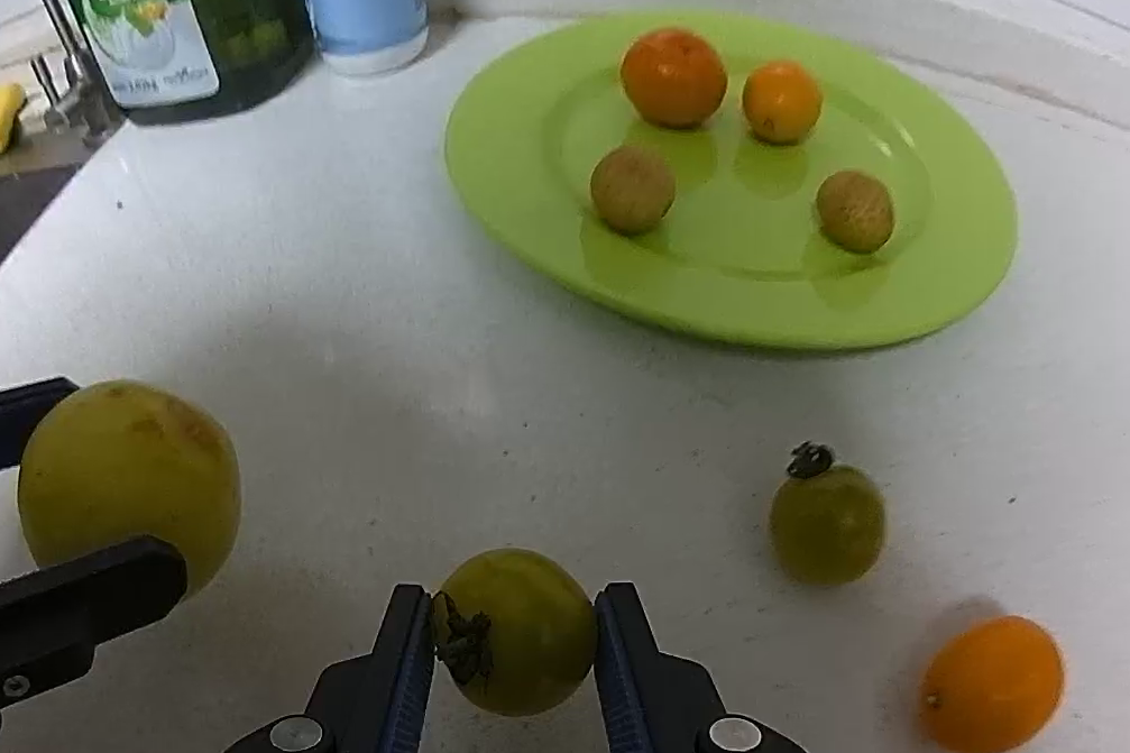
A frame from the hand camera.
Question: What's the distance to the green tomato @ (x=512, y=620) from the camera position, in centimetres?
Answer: 10.6cm.

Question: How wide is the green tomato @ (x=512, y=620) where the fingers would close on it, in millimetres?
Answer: 28mm.

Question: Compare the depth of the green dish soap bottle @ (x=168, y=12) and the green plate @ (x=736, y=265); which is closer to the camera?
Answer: The green plate.

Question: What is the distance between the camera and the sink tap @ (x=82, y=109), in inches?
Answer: 13.1in.

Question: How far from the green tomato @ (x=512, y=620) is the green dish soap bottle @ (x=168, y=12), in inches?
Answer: 12.3in.

